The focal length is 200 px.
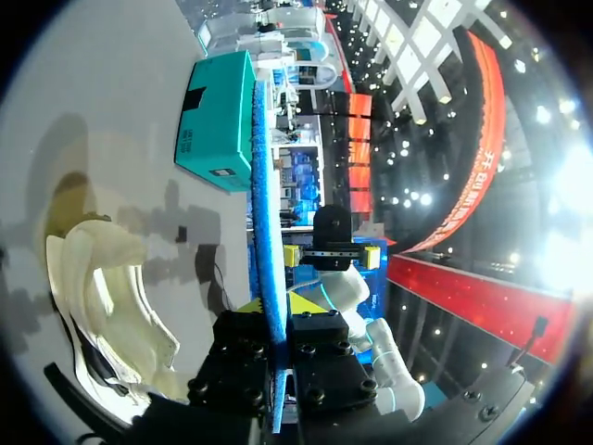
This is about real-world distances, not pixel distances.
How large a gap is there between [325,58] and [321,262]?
220.85 inches

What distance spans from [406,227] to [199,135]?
220.47 inches

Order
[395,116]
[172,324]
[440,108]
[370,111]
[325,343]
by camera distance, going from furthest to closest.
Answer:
1. [370,111]
2. [395,116]
3. [440,108]
4. [172,324]
5. [325,343]

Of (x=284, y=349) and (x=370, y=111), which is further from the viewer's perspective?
(x=370, y=111)

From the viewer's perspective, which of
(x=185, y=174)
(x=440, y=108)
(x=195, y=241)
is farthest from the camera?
(x=440, y=108)

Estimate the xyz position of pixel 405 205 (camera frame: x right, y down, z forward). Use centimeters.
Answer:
(324.2, -47.0, 485.4)

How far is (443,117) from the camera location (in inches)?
121.64

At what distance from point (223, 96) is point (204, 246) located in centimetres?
36.5

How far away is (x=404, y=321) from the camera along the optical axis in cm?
460.8

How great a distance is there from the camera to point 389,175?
5.456 m

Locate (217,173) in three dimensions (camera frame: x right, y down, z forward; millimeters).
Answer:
(-177, -117, 444)

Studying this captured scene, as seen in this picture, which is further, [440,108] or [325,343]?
[440,108]

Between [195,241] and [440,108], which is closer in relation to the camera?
[195,241]

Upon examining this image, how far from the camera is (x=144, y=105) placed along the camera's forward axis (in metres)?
0.209

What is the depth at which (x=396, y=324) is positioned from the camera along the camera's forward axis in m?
4.938

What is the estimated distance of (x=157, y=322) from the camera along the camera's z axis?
139mm

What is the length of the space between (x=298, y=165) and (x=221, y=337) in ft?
20.188

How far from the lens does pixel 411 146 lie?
4431 mm

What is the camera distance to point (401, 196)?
16.331 feet

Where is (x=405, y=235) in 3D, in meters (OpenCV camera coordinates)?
(3.203, 0.362, 4.801)

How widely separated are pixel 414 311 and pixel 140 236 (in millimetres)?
6060

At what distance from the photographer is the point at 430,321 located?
3.642m

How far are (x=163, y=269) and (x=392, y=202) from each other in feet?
20.016
